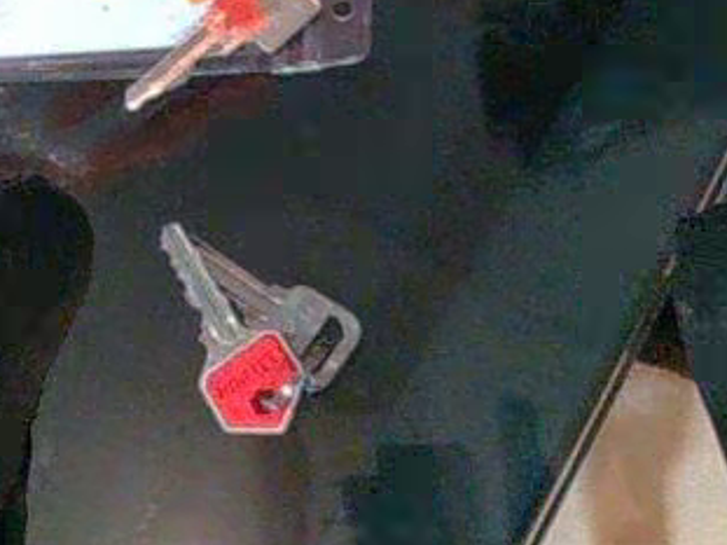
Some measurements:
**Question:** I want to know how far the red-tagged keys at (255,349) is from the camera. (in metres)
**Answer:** 0.212 m

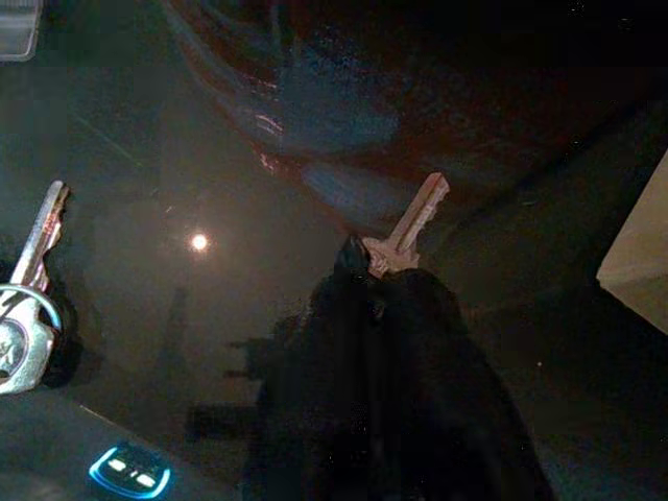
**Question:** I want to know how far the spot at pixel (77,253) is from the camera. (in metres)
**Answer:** 0.110 m

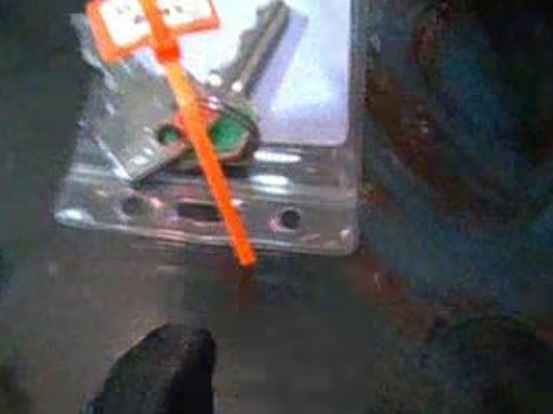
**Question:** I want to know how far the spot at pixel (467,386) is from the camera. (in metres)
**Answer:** 0.082 m

